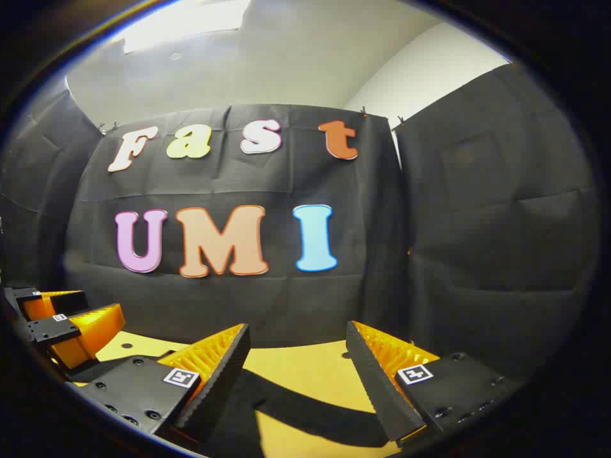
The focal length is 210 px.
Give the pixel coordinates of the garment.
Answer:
[245, 406]

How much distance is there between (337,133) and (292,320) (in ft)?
3.554

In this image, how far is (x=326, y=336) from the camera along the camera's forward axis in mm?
764

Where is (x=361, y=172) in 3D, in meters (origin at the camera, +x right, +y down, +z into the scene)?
(0.282, -0.330, 1.002)

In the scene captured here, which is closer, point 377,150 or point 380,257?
point 380,257

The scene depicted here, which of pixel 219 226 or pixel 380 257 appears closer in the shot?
pixel 219 226

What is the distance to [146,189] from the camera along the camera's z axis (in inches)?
28.79

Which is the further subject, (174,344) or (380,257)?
(380,257)

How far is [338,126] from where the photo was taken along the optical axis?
3.517ft

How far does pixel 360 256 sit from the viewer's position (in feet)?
2.869

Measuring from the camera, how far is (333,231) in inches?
34.49

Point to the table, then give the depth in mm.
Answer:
[303, 375], 485 mm

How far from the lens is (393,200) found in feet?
3.315

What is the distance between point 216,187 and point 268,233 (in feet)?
1.035

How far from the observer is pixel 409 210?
3.448ft

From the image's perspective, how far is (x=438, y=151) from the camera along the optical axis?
92.0 cm

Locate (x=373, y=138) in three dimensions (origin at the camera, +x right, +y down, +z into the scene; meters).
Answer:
(0.404, -0.616, 1.096)

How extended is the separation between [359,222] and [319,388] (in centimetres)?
74.7

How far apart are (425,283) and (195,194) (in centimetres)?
114.6
